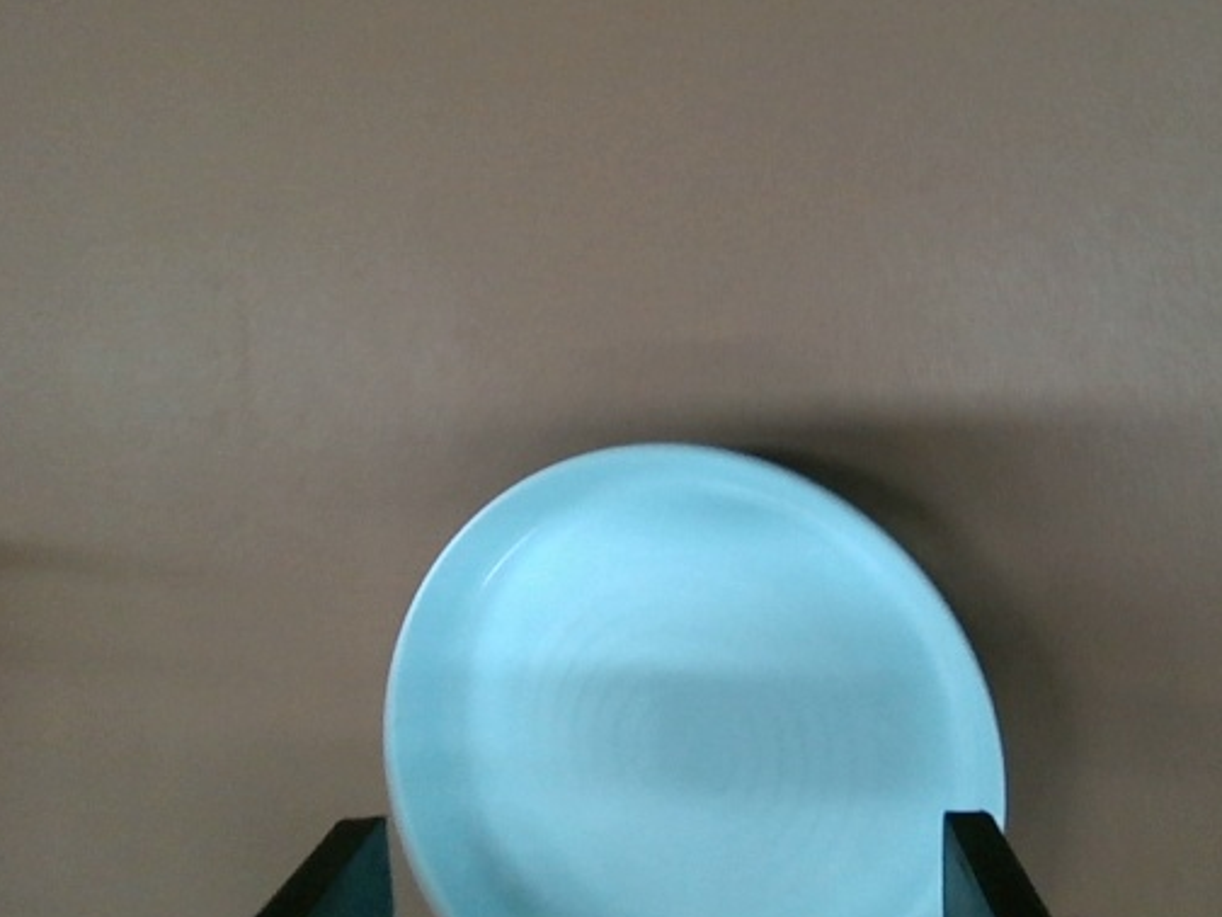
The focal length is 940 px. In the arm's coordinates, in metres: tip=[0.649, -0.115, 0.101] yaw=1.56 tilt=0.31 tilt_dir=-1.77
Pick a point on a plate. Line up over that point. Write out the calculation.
Plate: pixel (694, 731)
Where the gripper would land: (805, 671)
Error right in the picture ≈ -0.035 m
Error up in the picture ≈ -0.021 m
Picture right, in the arm's axes = (cos(yaw), sin(yaw)) = (cos(1.56), sin(1.56)) = (0.011, 1.000)
Picture up, in the arm's axes = (-sin(yaw), cos(yaw)) = (-1.000, 0.011)
Move = error right * picture right + error up * picture up = -0.035 * (0.011, 1.000) + (-0.021) * (-1.000, 0.011) = (0.021, -0.035) m
Target = tip + move = (0.649, -0.115) + (0.021, -0.035) = (0.670, -0.150) m
Length of the move = sqrt(0.021^2 + (-0.035)^2) = 0.041 m
Lined up before the move (within 0.02 m)? 0.041 >= 0.02, so no
